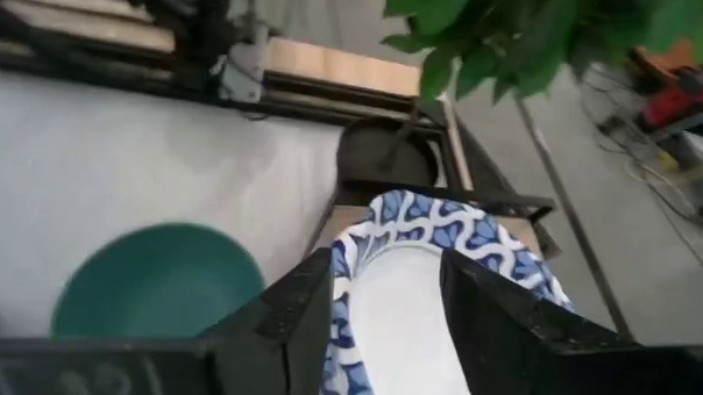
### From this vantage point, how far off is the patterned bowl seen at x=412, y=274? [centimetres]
Close to 26.8 centimetres.

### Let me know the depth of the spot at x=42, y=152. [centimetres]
Estimated at 41.3 centimetres.

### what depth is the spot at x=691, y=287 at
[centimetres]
About 170.8 centimetres from the camera.

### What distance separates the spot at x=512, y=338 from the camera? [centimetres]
It's roughly 6.5 centimetres from the lens.

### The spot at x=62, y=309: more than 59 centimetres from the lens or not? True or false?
false

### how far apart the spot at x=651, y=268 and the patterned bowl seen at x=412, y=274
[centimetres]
About 197.3 centimetres apart.

